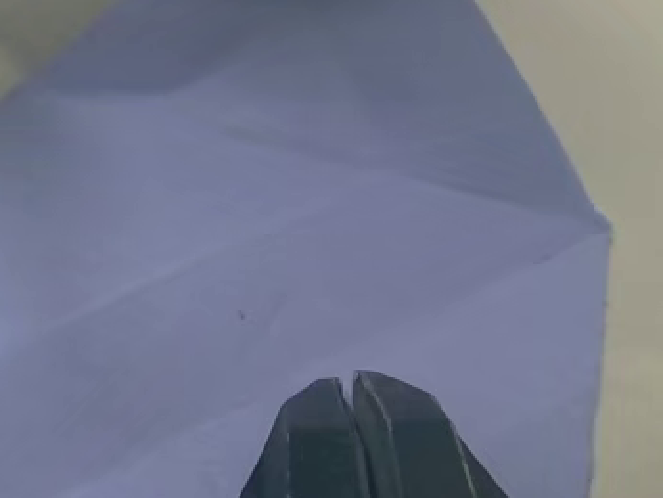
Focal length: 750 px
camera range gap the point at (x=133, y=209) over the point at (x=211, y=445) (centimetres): 2.4
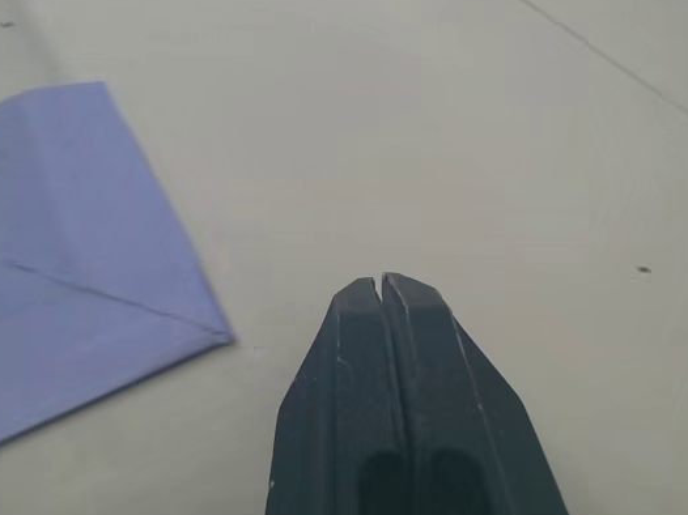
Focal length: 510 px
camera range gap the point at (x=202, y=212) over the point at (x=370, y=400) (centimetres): 6.8
